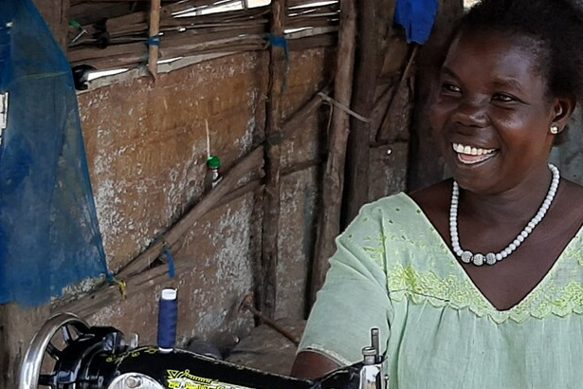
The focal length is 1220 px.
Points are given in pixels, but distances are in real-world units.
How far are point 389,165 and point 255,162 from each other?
1555 millimetres

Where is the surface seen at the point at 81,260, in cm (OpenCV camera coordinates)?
(-76, 24, 436)

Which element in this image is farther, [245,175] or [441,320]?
[245,175]

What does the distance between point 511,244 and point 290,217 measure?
4424mm

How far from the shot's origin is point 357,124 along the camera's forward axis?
6884mm

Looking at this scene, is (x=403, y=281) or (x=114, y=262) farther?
(x=114, y=262)

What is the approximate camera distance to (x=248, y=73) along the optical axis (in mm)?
6108

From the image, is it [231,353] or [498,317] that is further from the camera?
[231,353]

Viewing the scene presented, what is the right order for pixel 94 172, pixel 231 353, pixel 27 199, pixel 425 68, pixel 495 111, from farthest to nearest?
pixel 425 68, pixel 231 353, pixel 94 172, pixel 27 199, pixel 495 111

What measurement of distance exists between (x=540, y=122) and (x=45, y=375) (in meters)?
1.08

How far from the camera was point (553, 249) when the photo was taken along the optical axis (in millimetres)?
2458

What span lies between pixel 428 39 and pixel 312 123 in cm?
95

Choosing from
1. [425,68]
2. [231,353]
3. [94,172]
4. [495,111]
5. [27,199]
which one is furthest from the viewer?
[425,68]

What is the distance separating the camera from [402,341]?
245 centimetres

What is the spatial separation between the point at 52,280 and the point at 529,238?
216 cm

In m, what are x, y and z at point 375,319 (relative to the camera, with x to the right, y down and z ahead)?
(0.16, 0.24, 2.39)

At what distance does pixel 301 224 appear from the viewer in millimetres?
7022

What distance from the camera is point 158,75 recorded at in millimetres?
5234

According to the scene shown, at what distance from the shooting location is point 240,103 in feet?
20.0

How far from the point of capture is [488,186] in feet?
7.95

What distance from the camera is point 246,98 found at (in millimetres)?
6150

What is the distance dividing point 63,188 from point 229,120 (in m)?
1.89

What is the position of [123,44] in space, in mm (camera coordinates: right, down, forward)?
(-677, -606, 4912)
